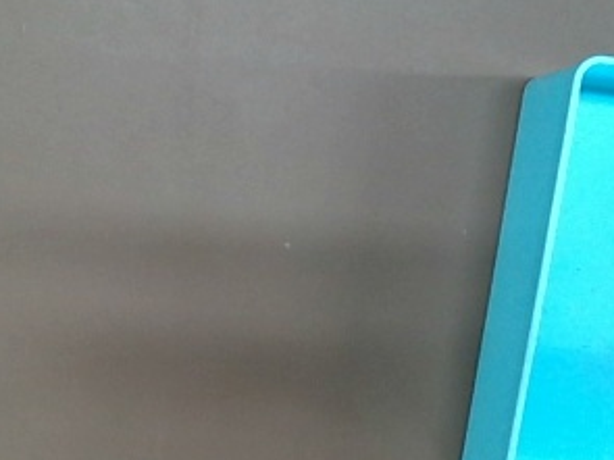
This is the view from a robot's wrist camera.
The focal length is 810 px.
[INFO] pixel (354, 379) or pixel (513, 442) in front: pixel (513, 442)
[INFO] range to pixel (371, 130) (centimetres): 56
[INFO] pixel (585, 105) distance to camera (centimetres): 58
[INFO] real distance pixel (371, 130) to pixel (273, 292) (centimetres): 13
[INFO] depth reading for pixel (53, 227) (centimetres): 55
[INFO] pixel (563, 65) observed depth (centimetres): 57
